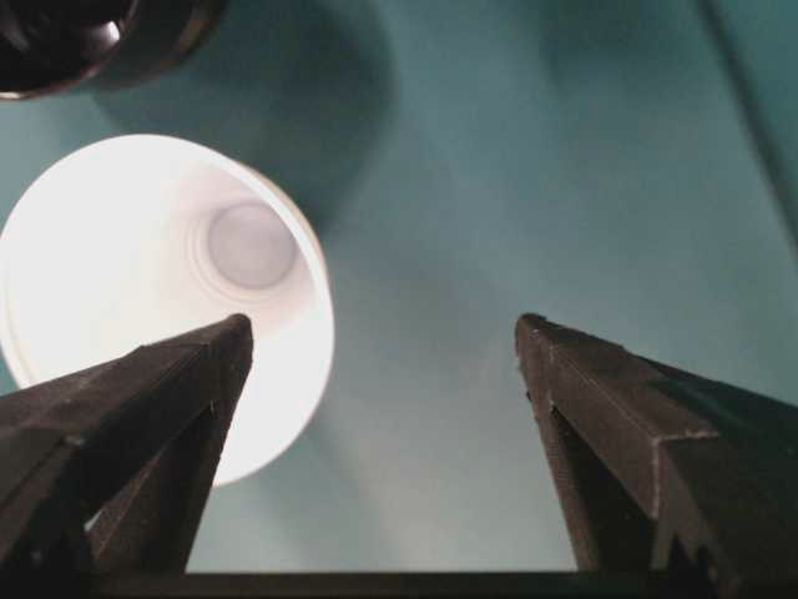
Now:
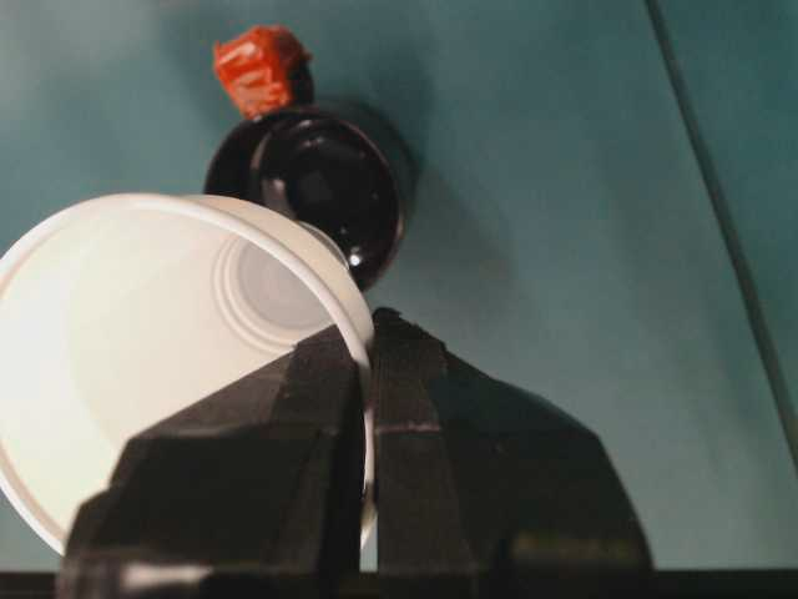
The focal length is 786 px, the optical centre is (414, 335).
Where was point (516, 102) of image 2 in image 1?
out of view
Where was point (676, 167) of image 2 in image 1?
out of view
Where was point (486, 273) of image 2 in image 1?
[365, 84]
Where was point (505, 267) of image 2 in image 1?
[392, 71]
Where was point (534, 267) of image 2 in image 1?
[435, 66]
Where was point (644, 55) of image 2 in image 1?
out of view
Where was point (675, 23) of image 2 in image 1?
out of view
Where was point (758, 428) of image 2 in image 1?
out of view
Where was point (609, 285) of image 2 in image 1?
[552, 83]
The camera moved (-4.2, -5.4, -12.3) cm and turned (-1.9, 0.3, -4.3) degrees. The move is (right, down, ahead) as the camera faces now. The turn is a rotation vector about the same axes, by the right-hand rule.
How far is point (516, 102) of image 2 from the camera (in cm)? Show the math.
Match in image 1: out of view, so can't triangulate
Depth by eye ≈ 32.1 cm
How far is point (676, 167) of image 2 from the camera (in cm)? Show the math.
Match in image 1: out of view, so can't triangulate
Depth by eye ≈ 32.3 cm
